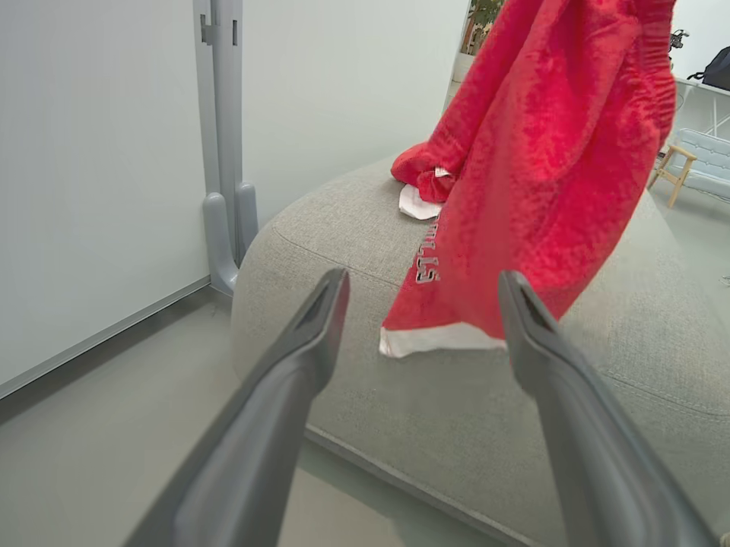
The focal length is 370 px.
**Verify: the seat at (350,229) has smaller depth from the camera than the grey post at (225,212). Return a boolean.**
true

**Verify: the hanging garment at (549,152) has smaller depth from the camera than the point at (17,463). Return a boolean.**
true

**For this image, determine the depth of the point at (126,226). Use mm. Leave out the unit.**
539

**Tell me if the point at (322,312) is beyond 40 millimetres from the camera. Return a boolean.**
true

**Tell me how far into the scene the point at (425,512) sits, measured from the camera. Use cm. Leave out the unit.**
47.7

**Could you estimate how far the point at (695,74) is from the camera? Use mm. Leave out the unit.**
2493

